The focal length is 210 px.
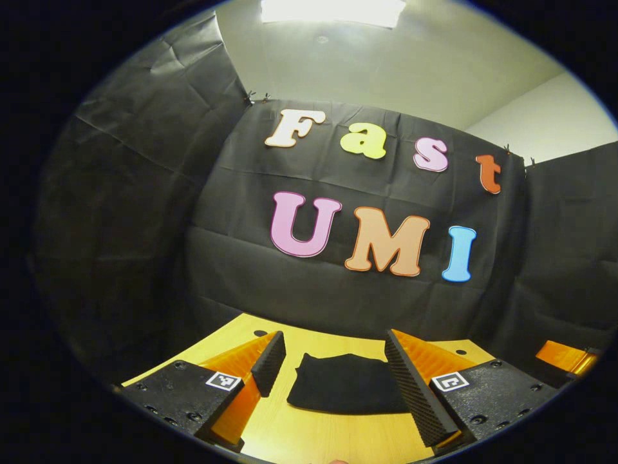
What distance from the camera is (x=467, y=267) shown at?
63.7cm

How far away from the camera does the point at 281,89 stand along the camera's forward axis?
40.34 inches

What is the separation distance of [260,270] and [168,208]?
502mm

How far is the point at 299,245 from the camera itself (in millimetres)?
821

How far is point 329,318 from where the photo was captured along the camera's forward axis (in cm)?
74.1

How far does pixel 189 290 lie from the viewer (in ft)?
2.848

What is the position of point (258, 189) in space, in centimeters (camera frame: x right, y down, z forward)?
(-23.2, -21.4, 88.4)

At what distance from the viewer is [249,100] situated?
1.027 metres

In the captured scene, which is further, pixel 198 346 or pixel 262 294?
pixel 262 294

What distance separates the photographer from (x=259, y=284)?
81.1 cm

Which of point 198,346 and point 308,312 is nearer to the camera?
point 198,346

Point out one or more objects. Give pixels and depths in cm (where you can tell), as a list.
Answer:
- garment (345, 382): 37.1 cm
- wooden worktop (326, 438)
- ceiling light (332, 9)

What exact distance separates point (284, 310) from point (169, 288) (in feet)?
1.859

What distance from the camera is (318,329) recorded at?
0.742m

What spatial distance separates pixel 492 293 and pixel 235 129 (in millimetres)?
1651

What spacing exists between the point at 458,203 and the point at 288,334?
90.7 centimetres

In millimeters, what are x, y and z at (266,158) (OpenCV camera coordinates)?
(-220, -404, 931)

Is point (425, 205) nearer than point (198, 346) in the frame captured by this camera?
No
